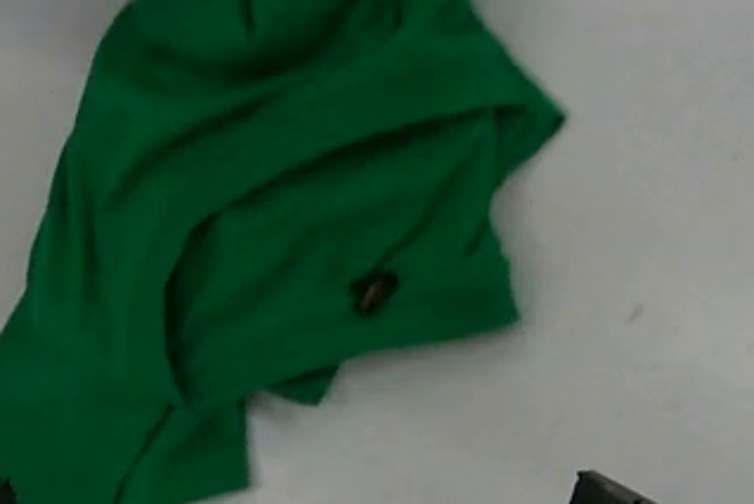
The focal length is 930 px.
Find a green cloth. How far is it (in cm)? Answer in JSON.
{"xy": [301, 126], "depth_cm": 33.5}
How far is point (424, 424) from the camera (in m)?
0.364
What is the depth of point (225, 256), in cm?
35.2
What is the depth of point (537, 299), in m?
0.354
